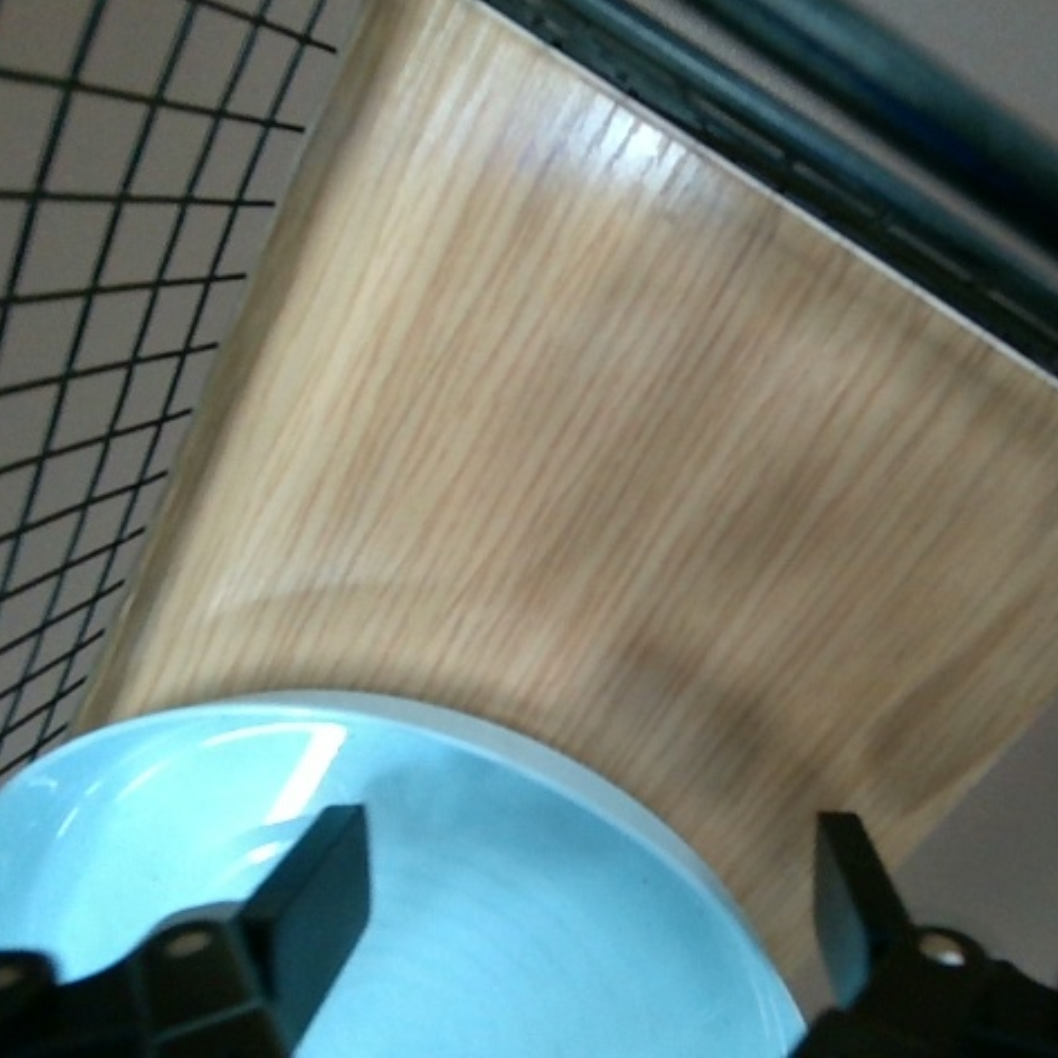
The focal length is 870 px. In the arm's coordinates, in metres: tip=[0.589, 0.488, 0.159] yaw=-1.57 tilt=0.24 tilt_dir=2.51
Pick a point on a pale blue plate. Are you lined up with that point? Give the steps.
Pale blue plate: at (549, 924)
Spot straight below the gripper: (599, 839)
Offset right in the picture ≈ -0.011 m
Offset up in the picture ≈ -0.020 m
Picture right, in the arm's axes = (cos(yaw), sin(yaw)) = (cos(-1.57), sin(-1.57)) = (0.001, -1.000)
Picture up, in the arm's axes = (-sin(yaw), cos(yaw)) = (1.000, 0.001)
Move = offset right × picture right + offset up × picture up = -0.011 × (0.001, -1.000) + (-0.020) × (1.000, 0.001) = (-0.020, 0.011) m
New position = tip + move = (0.589, 0.488) + (-0.020, 0.011) = (0.569, 0.499) m
Distance to move = √((-0.020)² + 0.011²) = 0.023 m
Lined up (within 0.02 m)? 0.023 ≥ 0.02, so no
